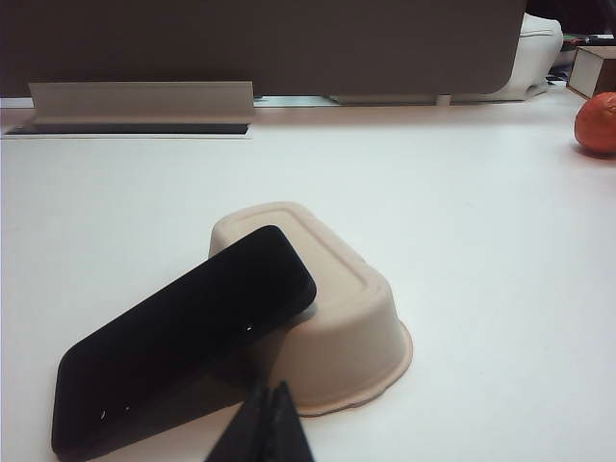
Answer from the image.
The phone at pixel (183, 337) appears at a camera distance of 24.8 centimeters.
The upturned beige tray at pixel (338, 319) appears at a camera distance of 24.3 centimeters.
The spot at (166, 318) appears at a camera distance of 26.5 centimeters.
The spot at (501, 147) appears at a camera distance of 60.0 centimeters.
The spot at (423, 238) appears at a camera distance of 41.1 centimeters.
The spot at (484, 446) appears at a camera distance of 23.6 centimeters.
